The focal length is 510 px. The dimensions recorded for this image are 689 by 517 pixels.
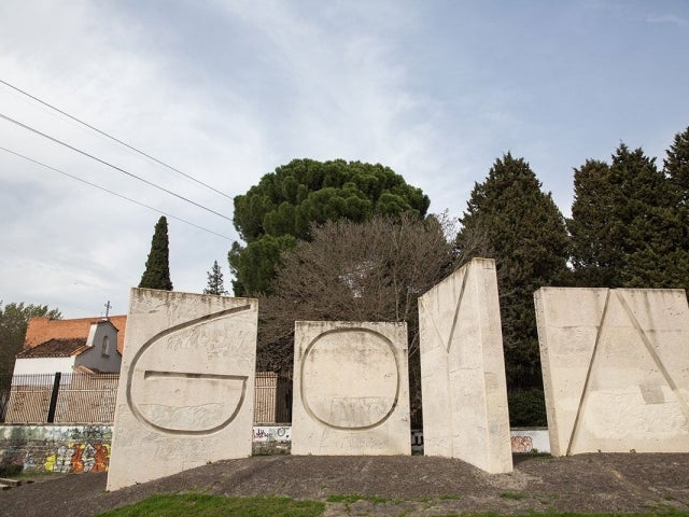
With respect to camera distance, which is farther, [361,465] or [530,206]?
[530,206]

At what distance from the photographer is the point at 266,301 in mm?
20446

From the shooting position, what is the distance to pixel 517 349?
19.7m

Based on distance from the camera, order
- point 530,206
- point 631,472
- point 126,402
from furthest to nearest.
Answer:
point 530,206
point 126,402
point 631,472

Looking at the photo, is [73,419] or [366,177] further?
[366,177]

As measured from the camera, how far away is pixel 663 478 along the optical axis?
29.2 feet

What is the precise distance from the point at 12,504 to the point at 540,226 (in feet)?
67.1

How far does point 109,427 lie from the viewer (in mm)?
16748

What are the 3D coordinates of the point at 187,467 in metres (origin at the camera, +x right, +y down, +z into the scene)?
(-3.43, 4.58, 11.08)

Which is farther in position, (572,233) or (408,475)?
(572,233)

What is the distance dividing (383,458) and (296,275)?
10.3 meters

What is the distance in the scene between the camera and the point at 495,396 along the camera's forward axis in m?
9.45

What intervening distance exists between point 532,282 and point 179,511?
55.2ft

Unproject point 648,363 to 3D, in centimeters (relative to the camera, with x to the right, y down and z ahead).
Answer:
(688, 237, 1148)

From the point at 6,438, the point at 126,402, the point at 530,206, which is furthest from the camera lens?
the point at 530,206

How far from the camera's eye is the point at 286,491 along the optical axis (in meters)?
9.03

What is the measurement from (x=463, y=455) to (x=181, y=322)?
6.92m

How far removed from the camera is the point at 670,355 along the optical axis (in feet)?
38.0

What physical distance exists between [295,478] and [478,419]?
12.0 ft

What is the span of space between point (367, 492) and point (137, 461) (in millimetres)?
5213

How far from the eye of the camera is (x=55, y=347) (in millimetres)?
28322

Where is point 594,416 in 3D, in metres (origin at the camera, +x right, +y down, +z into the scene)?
(5.39, 3.40, 10.93)

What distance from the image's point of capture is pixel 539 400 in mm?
17218
